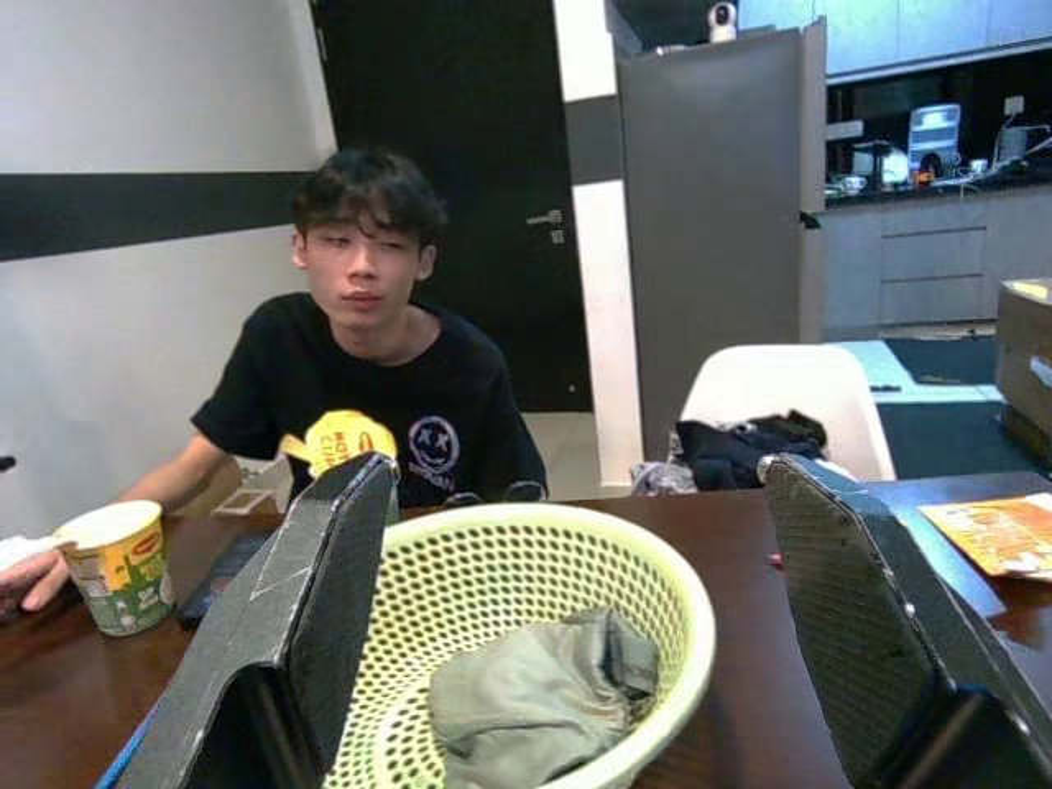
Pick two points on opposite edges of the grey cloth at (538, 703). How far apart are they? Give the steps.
Actual span: about 15.6 cm
Edge pixels: (433, 730), (655, 675)
Apparent span = sqrt((655 - 433)^2 + (730 - 675)^2) = 229 px
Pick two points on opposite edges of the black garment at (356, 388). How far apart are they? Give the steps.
Actual span: about 45.3 cm
Edge pixels: (234, 351), (531, 441)
Apparent span = sqrt((531 - 234)^2 + (441 - 351)^2) = 310 px
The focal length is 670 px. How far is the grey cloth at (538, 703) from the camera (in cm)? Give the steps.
Distance = focal length * actual span / apparent span = 670 * 15.6 / 229 = 45.6 cm
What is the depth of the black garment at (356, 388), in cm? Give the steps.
Distance = focal length * actual span / apparent span = 670 * 45.3 / 310 = 97.9 cm
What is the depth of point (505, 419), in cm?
101.1
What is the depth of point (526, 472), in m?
1.028
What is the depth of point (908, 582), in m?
0.073
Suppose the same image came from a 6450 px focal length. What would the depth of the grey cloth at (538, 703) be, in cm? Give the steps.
Distance = focal length * actual span / apparent span = 6450 * 15.6 / 229 = 439.4 cm
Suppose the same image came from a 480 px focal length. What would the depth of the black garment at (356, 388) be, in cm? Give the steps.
Distance = focal length * actual span / apparent span = 480 * 45.3 / 310 = 70.1 cm
